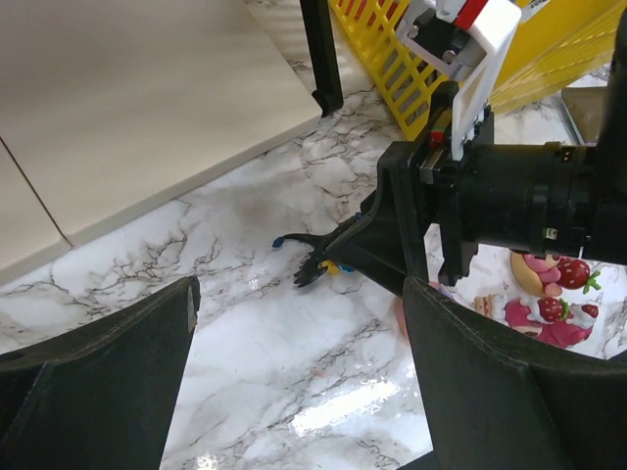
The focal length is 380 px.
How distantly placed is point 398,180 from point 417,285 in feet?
0.229

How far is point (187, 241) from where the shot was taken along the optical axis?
0.305m

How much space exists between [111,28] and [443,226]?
0.305 m

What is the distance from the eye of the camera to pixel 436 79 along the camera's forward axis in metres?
0.325

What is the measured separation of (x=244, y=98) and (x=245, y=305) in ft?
0.572

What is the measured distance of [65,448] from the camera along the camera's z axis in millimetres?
72

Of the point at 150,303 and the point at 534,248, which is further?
the point at 534,248

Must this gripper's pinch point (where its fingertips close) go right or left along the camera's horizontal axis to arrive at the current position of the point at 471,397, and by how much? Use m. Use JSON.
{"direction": "right", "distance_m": 0.041}

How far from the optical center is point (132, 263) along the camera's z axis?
0.942 ft

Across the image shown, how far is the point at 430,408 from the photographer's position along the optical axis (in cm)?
11.6

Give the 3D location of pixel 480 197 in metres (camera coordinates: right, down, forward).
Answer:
(0.084, -0.022, 0.195)

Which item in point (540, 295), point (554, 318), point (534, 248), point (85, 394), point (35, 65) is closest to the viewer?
point (85, 394)

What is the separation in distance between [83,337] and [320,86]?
1.080ft

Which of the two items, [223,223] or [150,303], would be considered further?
[223,223]

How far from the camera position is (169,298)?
0.123 m

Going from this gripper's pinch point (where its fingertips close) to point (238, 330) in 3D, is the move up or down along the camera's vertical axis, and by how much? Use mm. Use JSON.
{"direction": "down", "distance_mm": 52}

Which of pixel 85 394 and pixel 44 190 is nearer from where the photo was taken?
pixel 85 394

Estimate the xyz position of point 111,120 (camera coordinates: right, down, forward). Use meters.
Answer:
(-0.154, -0.089, 0.286)

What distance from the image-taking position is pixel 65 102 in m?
0.279

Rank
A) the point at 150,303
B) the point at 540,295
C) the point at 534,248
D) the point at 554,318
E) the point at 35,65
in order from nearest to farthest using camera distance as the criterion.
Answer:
1. the point at 150,303
2. the point at 534,248
3. the point at 35,65
4. the point at 554,318
5. the point at 540,295

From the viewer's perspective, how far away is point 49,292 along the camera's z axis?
0.265m

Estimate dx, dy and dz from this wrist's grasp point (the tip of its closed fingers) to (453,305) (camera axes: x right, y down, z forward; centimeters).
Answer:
(4.6, 0.0, -3.7)

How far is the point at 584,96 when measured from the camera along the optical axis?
496mm

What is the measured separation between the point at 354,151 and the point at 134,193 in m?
0.206

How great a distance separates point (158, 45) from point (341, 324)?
0.919 ft

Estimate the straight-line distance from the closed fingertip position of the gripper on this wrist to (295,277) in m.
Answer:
0.176

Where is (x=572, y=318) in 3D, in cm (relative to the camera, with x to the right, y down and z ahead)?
(23.3, 7.2, 34.4)
